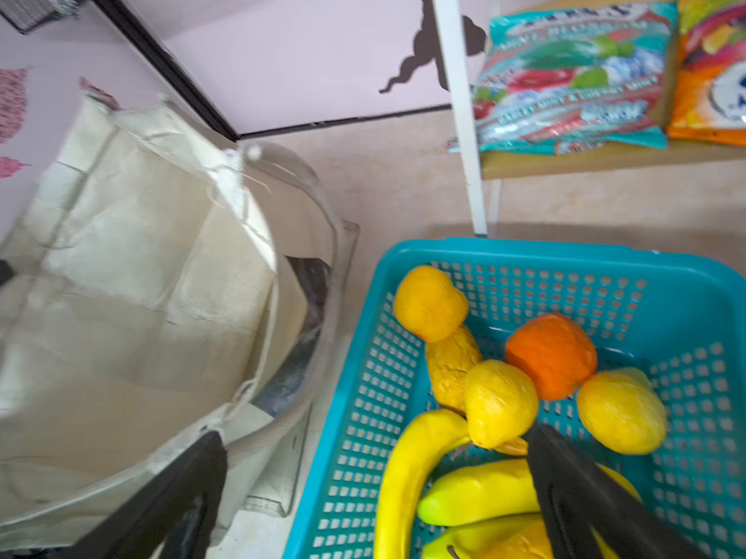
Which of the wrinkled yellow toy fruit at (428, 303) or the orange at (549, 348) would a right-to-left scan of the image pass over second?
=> The wrinkled yellow toy fruit
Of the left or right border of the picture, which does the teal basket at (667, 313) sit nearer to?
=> Right
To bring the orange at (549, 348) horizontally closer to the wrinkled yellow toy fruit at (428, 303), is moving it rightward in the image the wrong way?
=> Yes
